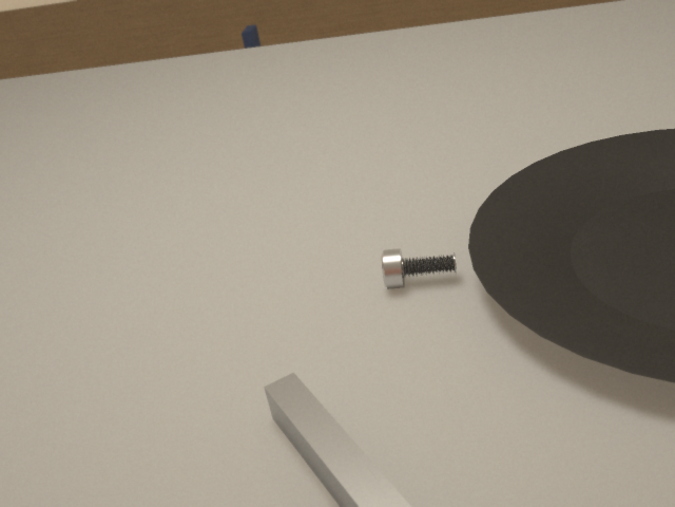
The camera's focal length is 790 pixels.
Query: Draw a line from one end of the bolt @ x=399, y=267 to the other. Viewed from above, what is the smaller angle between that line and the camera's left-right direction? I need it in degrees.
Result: About 4 degrees.
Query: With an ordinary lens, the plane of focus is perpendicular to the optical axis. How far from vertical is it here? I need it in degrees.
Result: About 31 degrees.
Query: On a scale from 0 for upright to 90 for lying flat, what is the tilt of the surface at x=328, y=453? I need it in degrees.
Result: About 90 degrees.
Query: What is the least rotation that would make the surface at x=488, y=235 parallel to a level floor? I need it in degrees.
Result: About 14 degrees.
